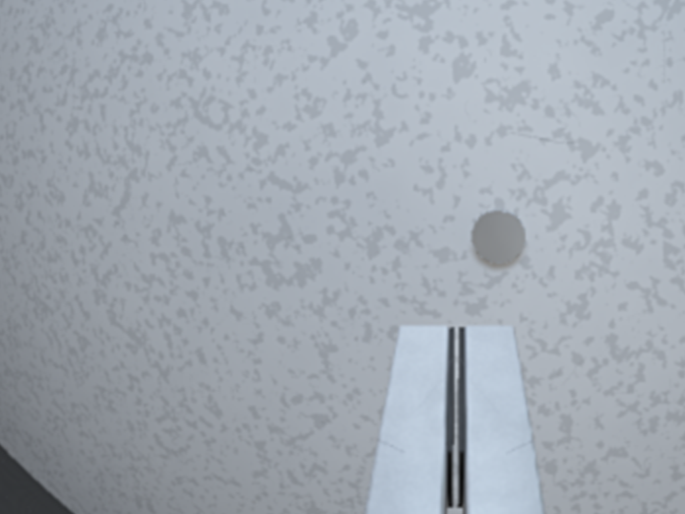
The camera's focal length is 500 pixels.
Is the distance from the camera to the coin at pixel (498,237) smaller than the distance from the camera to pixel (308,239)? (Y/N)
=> Y
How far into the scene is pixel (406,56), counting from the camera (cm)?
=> around 18.5 centimeters
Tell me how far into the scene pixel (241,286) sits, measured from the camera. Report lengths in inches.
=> around 9.5 inches
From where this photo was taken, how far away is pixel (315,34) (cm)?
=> around 19.5 centimeters
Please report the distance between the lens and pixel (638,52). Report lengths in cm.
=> around 15.3 centimeters
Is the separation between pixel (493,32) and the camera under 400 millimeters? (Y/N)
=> Y
